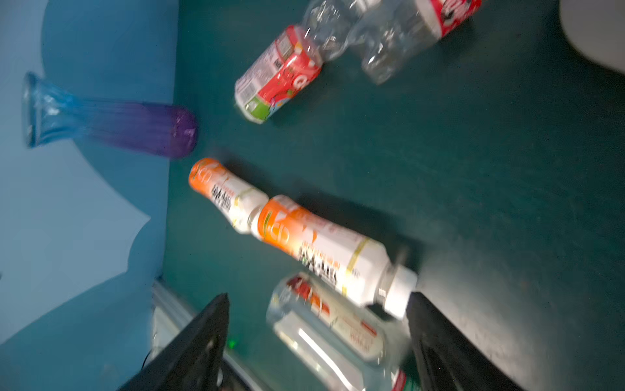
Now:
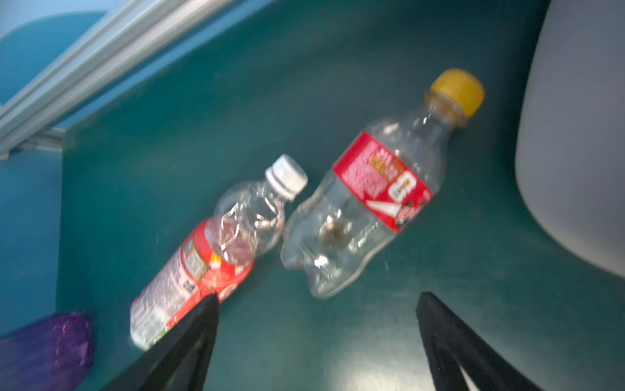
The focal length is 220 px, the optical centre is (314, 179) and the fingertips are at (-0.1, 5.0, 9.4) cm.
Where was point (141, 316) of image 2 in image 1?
[243, 84]
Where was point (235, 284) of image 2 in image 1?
[306, 78]
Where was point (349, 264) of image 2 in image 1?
[397, 47]
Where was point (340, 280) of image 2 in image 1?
[390, 59]
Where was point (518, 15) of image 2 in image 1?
out of view
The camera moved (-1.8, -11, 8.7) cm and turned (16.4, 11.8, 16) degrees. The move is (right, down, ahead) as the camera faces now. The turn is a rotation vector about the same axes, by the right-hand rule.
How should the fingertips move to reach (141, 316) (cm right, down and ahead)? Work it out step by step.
Same point in image 1: (243, 84)
Lens distortion: small, but non-square pixels can throw off triangulation
Depth by eye ~ 19.3 cm
Right of the camera ~ -15.2 cm
Down from the camera ~ 11.3 cm
From the fingertips = (right, down, depth) - fingertips = (-15.2, 11.3, 19.3) - (-0.1, 5.0, 9.4) = (-15.1, 6.3, 9.9) cm
If I closed now, would that point be between the fingertips? no
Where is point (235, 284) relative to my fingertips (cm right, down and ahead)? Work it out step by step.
Same point in image 1: (306, 78)
Lens distortion: small, but non-square pixels can throw off triangulation
Depth by eye ~ 19.3 cm
Right of the camera ~ -7.0 cm
Down from the camera ~ 8.7 cm
From the fingertips = (right, down, depth) - fingertips = (-7.0, 8.7, 19.3) - (-0.1, 5.0, 9.4) = (-6.9, 3.7, 9.9) cm
If I closed now, would that point be between the fingertips? no
